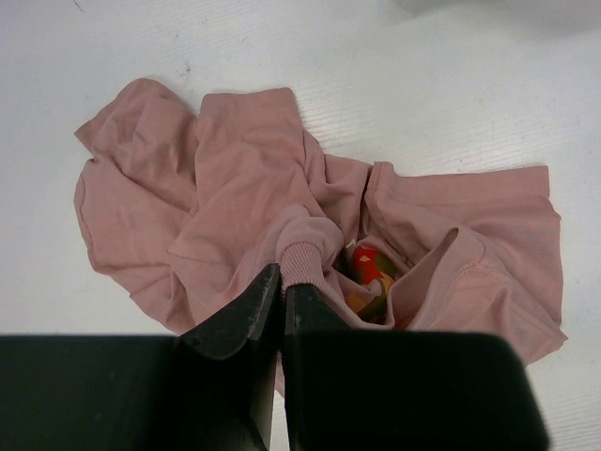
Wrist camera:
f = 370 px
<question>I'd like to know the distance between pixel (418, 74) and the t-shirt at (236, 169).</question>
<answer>0.180 meters</answer>
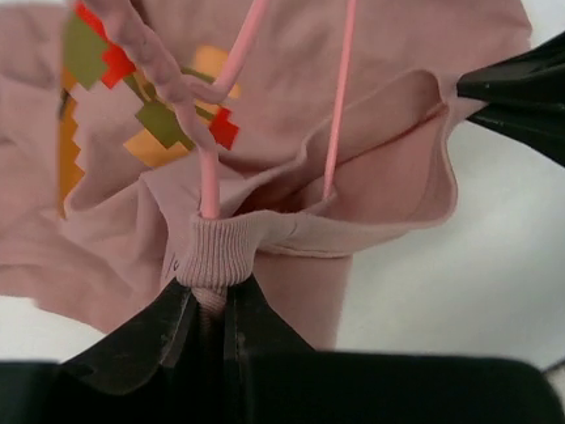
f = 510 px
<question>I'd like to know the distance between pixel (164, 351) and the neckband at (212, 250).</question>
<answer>0.040 meters</answer>
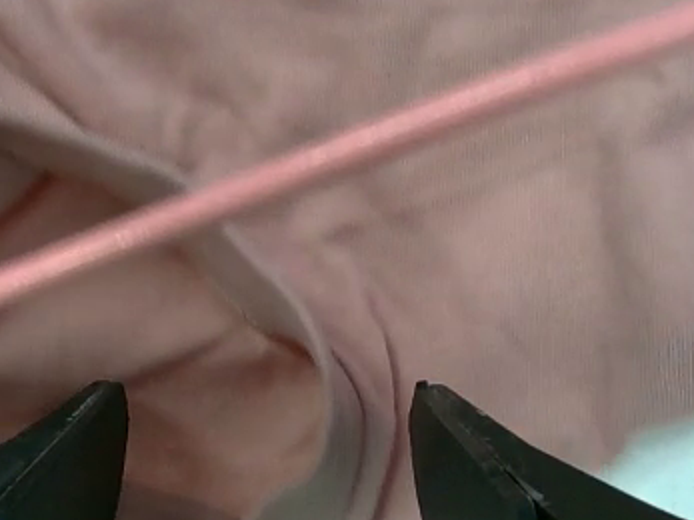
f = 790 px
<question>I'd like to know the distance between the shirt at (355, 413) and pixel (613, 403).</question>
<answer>0.051 meters</answer>
